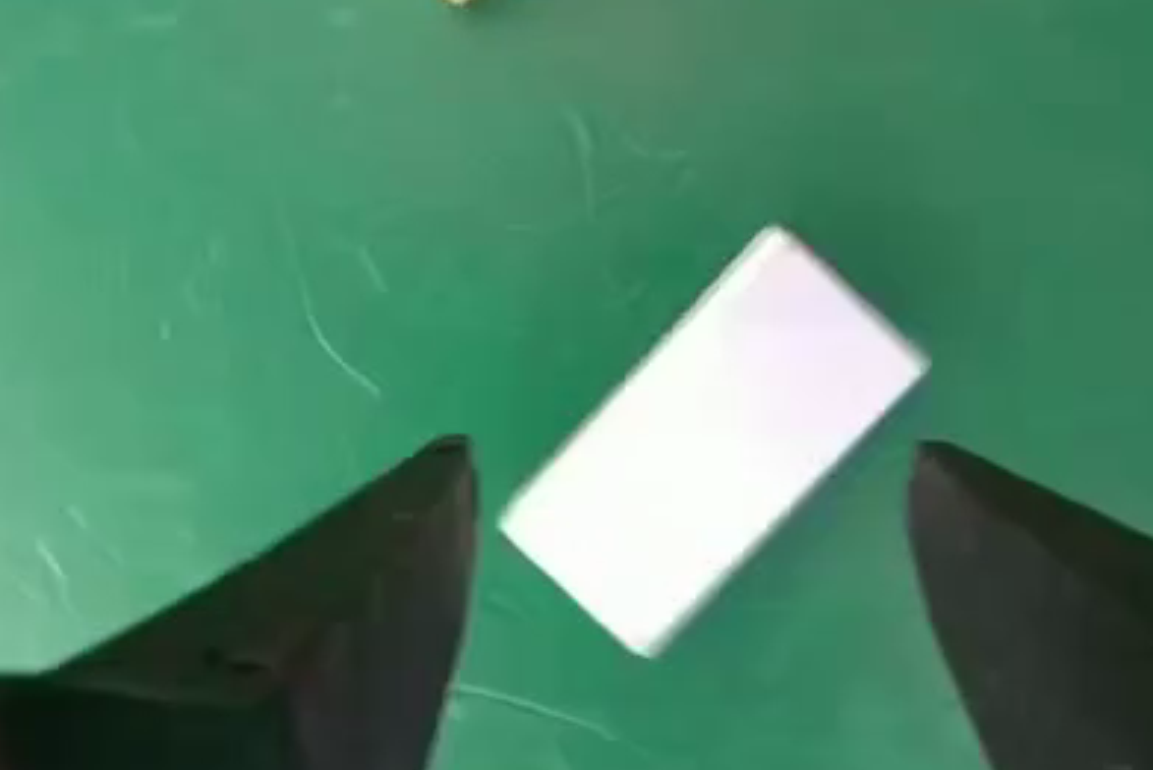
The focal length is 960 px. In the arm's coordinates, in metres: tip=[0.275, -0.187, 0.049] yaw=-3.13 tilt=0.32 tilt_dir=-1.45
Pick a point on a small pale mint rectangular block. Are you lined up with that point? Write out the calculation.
Small pale mint rectangular block: pixel (712, 438)
Where the gripper would land: (689, 439)
Offset right in the image ≈ 0.003 m
Offset up in the image ≈ 0.001 m
Image right, in the arm's axes = (cos(yaw), sin(yaw)) = (cos(-3.13), sin(-3.13)) = (-1.000, -0.012)
Image up, in the arm's axes = (-sin(yaw), cos(yaw)) = (0.012, -1.000)
Move = offset right × image right + offset up × image up = 0.003 × (-1.000, -0.012) + 0.001 × (0.012, -1.000) = (-0.003, -0.001) m
New position = tip + move = (0.275, -0.187) + (-0.003, -0.001) = (0.272, -0.188) m
Distance to move = √((-0.003)² + (-0.001)²) = 0.003 m
Lined up (within 0.02 m)? 0.003 < 0.02, so yes
